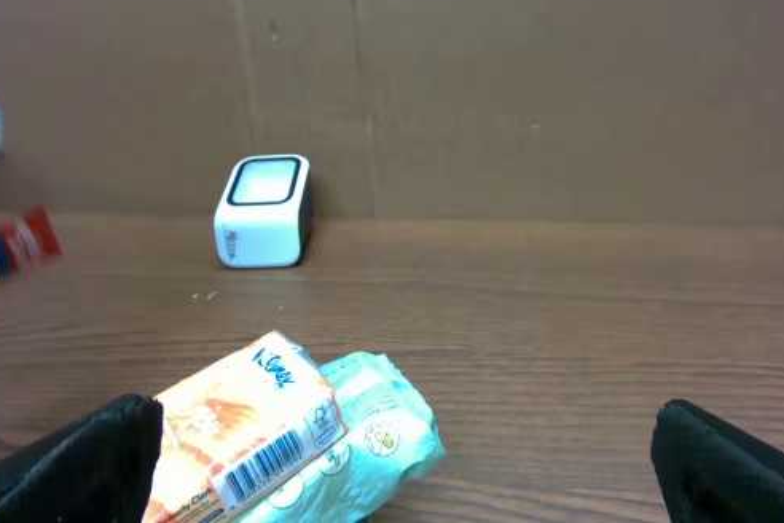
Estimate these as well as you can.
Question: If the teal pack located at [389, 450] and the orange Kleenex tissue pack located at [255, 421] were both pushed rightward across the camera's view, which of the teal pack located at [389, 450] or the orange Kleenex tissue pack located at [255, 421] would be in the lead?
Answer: the teal pack

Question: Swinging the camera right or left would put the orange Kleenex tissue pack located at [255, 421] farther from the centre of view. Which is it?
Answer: right

